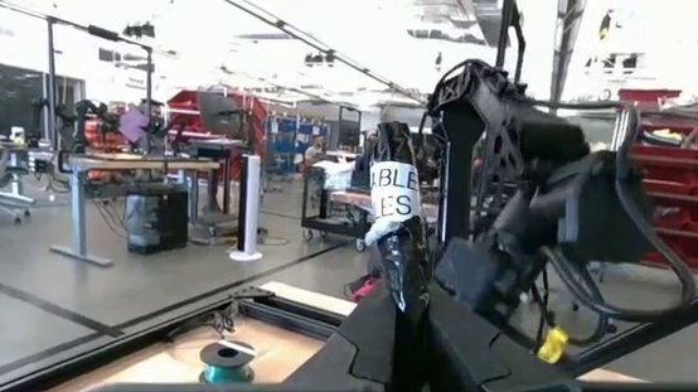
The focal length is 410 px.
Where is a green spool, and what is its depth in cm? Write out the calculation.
Position in the image: (226, 357)
Edges: (203, 362), (248, 362)
Size in the image = 248 - 203 = 45 px
Actual size ~ 5.4 cm
Distance = focal length * actual size / size in the image = 410 * 5.4 / 45 = 49.2 cm
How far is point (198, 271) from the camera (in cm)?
301.5
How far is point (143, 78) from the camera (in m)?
4.235
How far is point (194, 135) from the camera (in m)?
3.681
